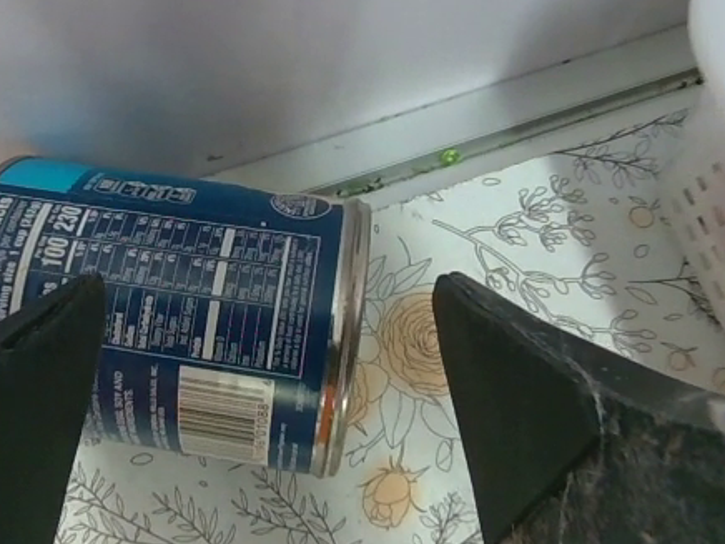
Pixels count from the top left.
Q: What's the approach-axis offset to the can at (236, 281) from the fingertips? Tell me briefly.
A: 0.011 metres from the fingertips.
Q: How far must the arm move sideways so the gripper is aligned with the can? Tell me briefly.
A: For the can: 0.009 metres to the left.
